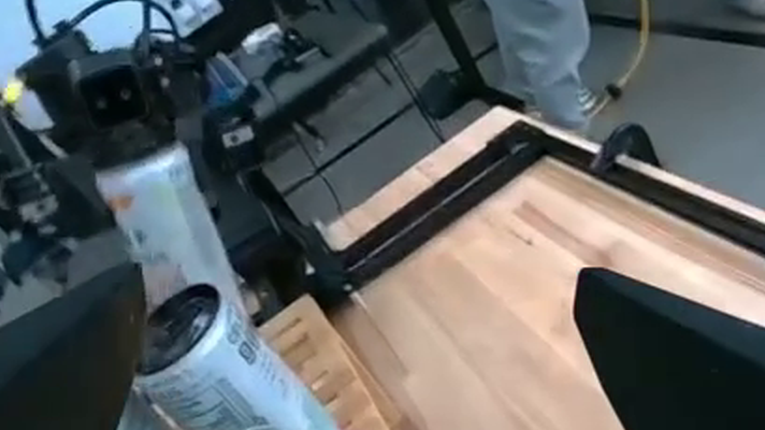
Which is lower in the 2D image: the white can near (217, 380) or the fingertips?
The white can near (217, 380).
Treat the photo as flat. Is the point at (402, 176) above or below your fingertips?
Above.
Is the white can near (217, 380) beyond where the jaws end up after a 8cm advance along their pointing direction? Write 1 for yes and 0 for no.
1
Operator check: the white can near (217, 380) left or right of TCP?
Left.
